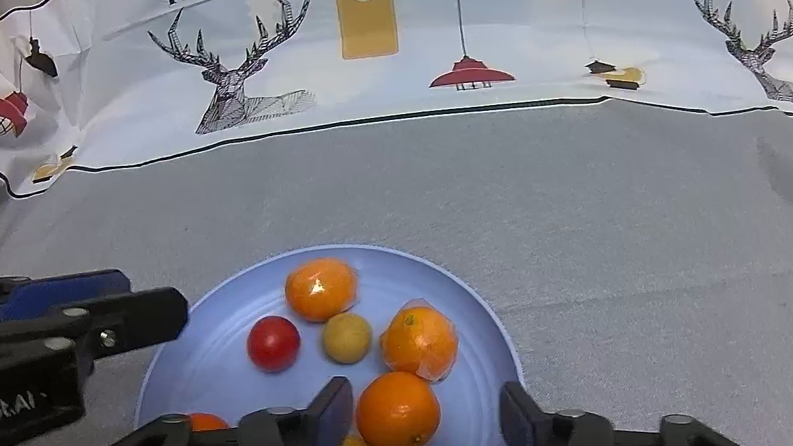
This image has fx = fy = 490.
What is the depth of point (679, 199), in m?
0.319
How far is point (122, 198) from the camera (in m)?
0.370
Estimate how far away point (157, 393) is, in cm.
22.8
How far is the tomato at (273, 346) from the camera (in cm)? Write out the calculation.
Actual size ≈ 3.0 cm
Edges: (273, 316), (273, 373)
Size in pixels = 373 - 316 = 57 px
Depth = focal length · actual size / size in pixels = 490 · 3.0 / 57 = 25.8 cm
